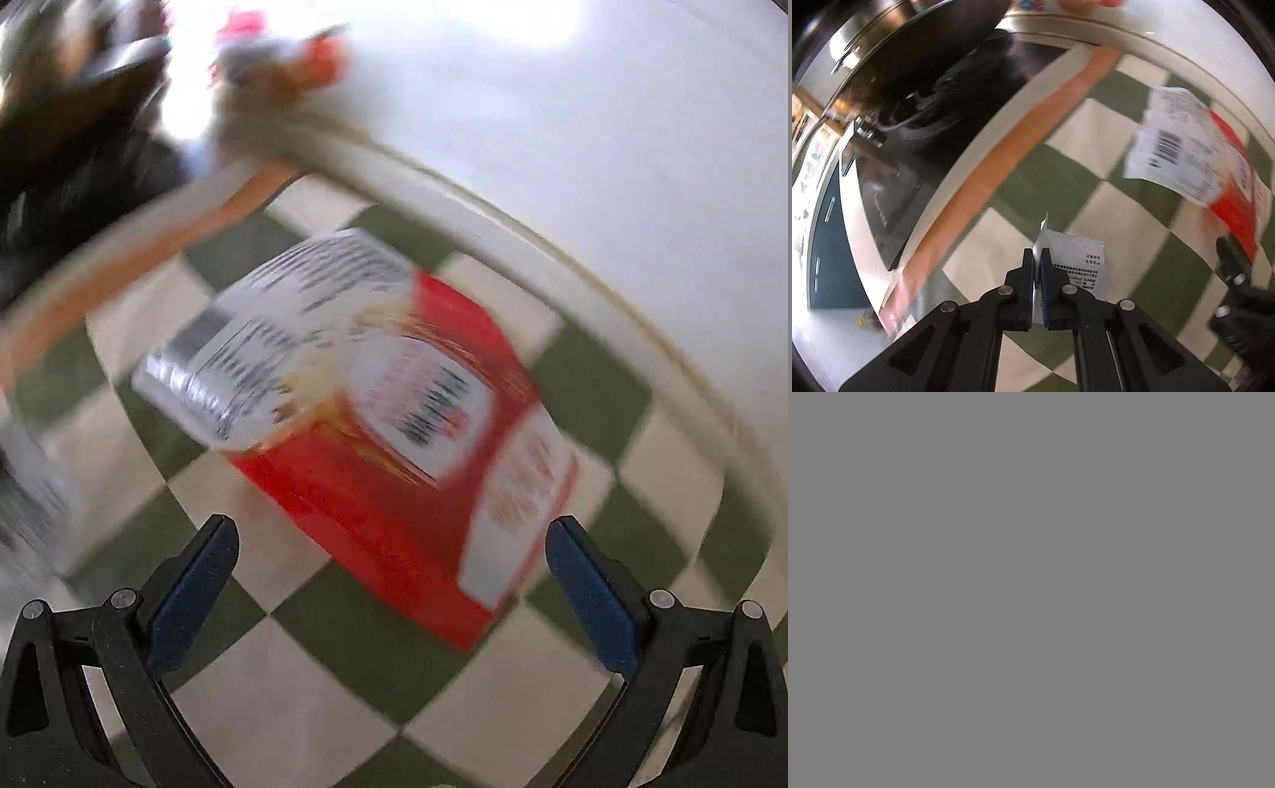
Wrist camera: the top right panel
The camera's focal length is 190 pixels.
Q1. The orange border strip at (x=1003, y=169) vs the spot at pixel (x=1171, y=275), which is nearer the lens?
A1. the spot at pixel (x=1171, y=275)

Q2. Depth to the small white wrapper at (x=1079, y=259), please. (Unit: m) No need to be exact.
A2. 0.13 m

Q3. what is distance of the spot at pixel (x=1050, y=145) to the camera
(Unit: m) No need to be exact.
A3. 0.18 m

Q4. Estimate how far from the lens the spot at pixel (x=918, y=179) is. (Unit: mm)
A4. 203 mm

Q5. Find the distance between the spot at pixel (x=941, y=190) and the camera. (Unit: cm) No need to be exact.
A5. 19 cm

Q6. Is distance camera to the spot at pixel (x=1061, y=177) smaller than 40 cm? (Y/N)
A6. Y

